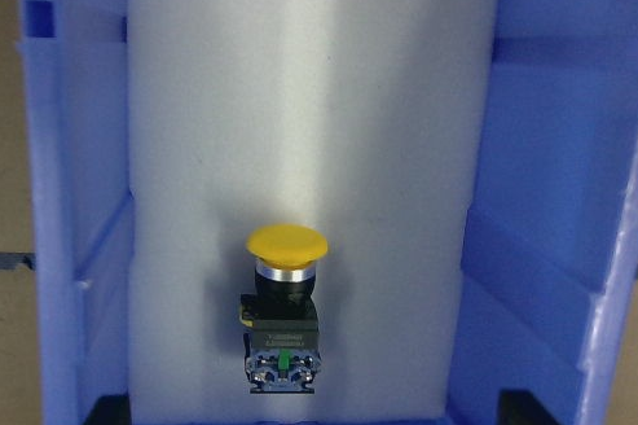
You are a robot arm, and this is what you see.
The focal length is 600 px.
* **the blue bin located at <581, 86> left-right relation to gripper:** Right.
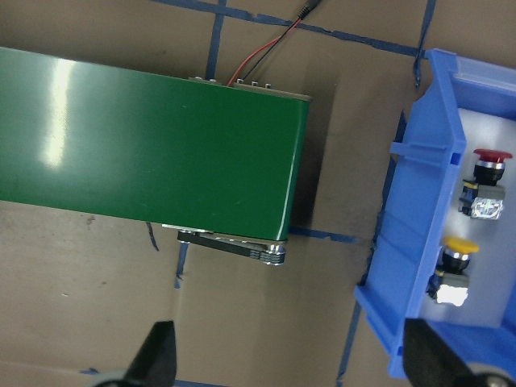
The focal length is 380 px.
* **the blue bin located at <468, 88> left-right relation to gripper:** Right.
